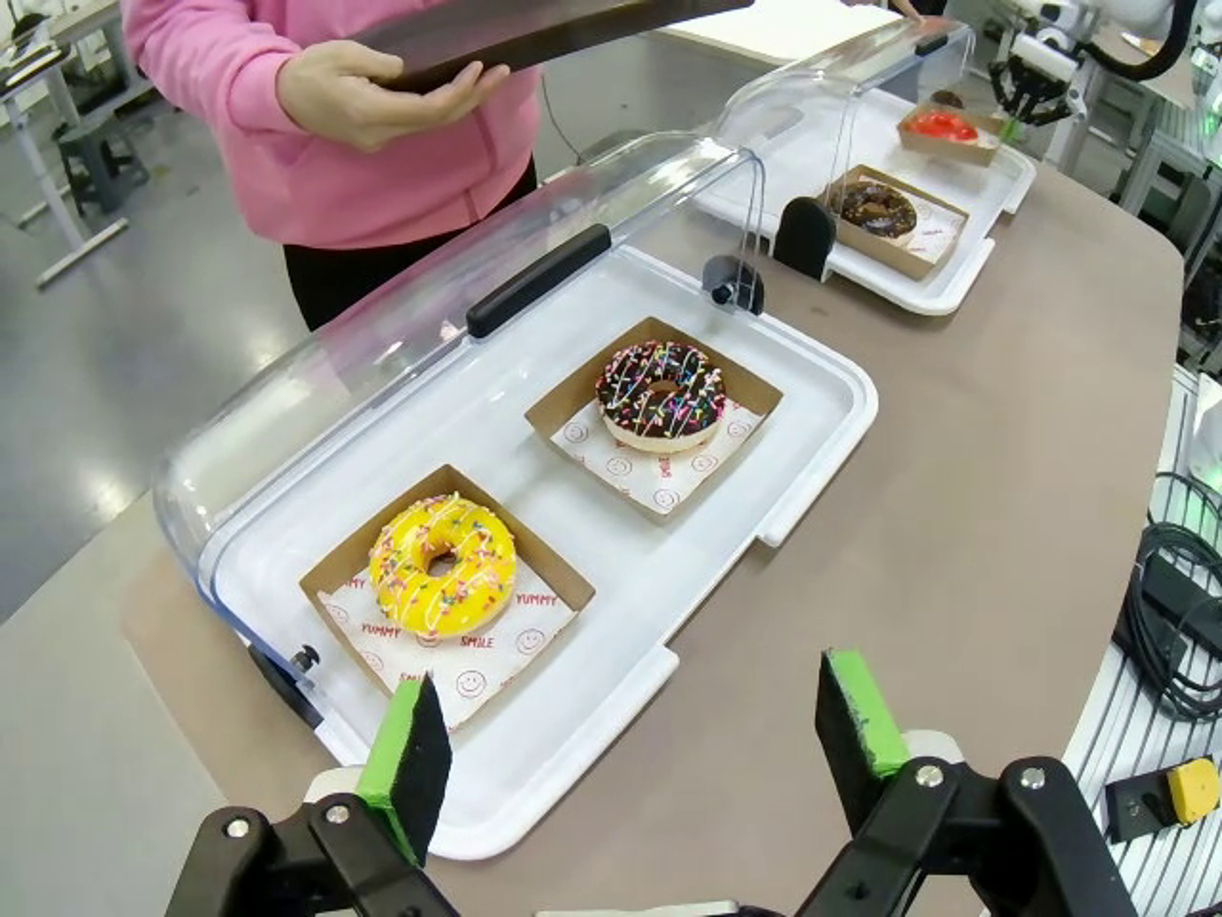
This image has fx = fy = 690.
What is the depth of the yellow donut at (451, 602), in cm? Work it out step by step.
Real size ≈ 9.2 cm
Opposite edges: (379, 599), (510, 533)
Apparent size = √((510 - 379)² + (599 - 533)²) = 147 px
Depth = focal length × real size / apparent size = 690 × 9.2 / 147 = 43.2 cm
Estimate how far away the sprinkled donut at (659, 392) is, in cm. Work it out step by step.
Real size ≈ 9.1 cm
Opposite edges: (596, 396), (724, 396)
Apparent size = 724 - 596 = 128 px
Depth = focal length × real size / apparent size = 690 × 9.1 / 128 = 49.1 cm
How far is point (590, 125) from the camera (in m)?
2.584
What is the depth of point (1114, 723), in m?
0.508
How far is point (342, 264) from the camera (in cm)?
70.3
